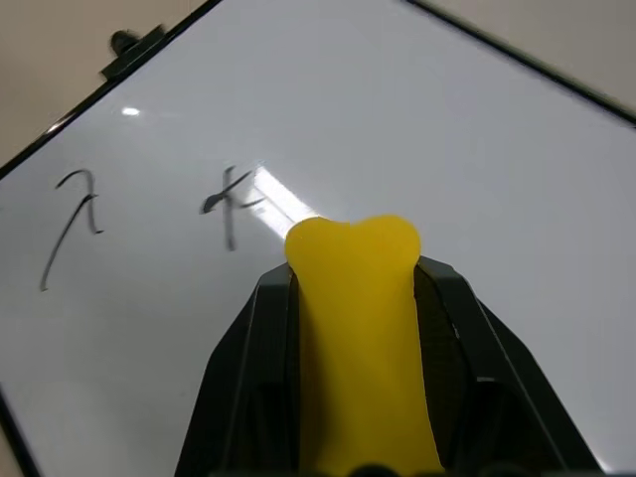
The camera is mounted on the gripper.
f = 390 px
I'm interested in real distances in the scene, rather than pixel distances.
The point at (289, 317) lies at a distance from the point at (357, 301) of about 2 cm.
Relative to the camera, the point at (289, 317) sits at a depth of 7 cm.
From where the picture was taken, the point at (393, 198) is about 12 cm away.
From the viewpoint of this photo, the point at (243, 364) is 6 cm away.
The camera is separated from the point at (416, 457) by 8 cm.
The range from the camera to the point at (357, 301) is 9 cm.
